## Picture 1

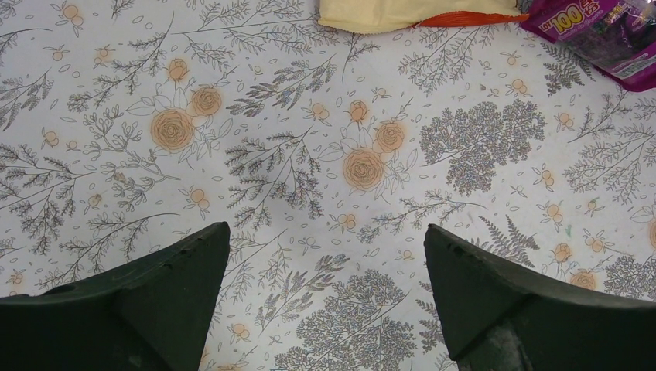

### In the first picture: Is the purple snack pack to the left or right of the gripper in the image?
right

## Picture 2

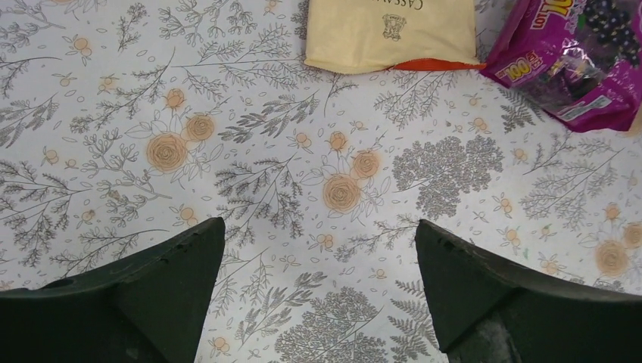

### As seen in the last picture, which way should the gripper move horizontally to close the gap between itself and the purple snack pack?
right

